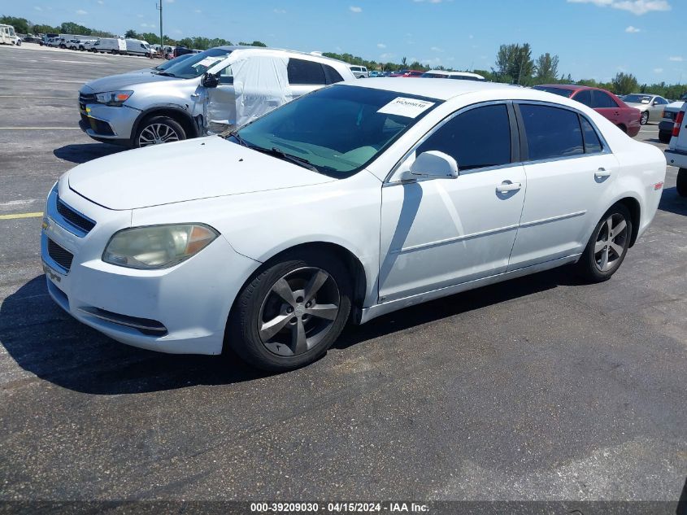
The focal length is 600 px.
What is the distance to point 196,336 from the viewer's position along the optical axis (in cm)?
305

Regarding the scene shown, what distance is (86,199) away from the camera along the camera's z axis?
3.20 m

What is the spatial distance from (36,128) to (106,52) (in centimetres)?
7296

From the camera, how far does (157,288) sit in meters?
2.90

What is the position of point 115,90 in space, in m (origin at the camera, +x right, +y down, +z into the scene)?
(-3.20, -2.34, 8.45)

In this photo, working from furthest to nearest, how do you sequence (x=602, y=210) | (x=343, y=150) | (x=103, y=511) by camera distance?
(x=602, y=210), (x=343, y=150), (x=103, y=511)

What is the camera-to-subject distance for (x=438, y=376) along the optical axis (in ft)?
11.8

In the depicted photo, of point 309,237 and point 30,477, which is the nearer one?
point 30,477

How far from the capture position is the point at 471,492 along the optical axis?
8.69 feet

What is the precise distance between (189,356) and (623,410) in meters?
2.52

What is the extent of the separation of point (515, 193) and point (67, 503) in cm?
323

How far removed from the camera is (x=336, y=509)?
2.48m

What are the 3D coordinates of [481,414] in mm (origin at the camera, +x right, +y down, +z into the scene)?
(746, 847, 3242)

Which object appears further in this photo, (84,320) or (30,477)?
(84,320)

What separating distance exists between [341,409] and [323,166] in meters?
1.45

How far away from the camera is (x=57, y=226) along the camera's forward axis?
10.6 feet

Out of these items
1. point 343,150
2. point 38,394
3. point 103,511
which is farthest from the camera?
point 343,150

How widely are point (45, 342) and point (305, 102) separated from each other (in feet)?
8.16

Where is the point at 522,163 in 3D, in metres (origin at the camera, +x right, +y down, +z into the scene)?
(1.27, -0.66, 4.27)

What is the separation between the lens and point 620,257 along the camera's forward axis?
5387 millimetres

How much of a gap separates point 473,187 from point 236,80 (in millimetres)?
5866

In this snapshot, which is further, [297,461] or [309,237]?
[309,237]

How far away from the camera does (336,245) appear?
3.39 meters
